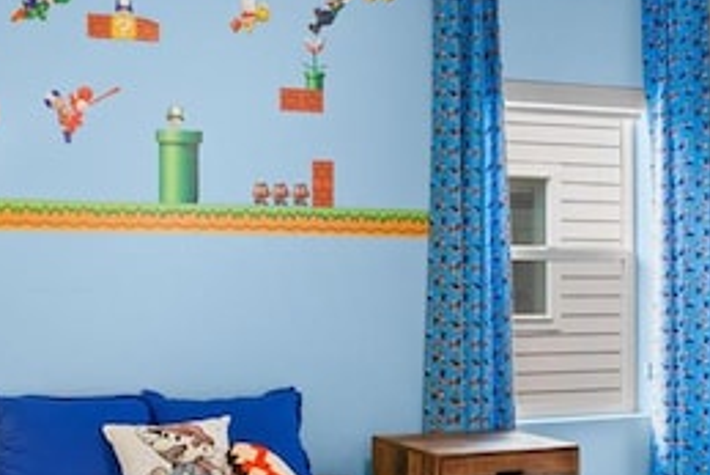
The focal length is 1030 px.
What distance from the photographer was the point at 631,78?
4.85 metres

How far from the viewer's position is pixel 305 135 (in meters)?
4.21

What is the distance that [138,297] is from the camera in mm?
3879

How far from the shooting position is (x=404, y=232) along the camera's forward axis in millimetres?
4356

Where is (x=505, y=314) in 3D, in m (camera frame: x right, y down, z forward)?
(0.61, 0.32, 4.42)

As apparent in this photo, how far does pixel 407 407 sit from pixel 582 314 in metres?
1.00

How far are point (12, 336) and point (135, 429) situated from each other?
679mm

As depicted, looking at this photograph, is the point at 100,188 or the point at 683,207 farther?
the point at 683,207

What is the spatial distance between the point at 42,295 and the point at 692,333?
281cm

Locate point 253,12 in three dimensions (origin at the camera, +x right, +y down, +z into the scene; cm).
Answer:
(-41, -89, 414)

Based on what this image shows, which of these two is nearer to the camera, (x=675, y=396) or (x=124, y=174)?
(x=124, y=174)

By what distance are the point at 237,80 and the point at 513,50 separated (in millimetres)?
1254

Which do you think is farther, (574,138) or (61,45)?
(574,138)

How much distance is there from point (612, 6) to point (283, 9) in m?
1.54

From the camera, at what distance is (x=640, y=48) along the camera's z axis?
486 centimetres

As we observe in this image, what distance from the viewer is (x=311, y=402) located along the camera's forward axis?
4143 mm

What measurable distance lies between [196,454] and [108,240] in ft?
3.25

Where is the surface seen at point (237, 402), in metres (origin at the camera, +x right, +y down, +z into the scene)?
(-0.44, 0.61, 3.79)

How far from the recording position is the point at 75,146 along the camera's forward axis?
382 cm

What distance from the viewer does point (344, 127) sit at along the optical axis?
428 centimetres

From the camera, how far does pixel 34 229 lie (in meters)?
3.73
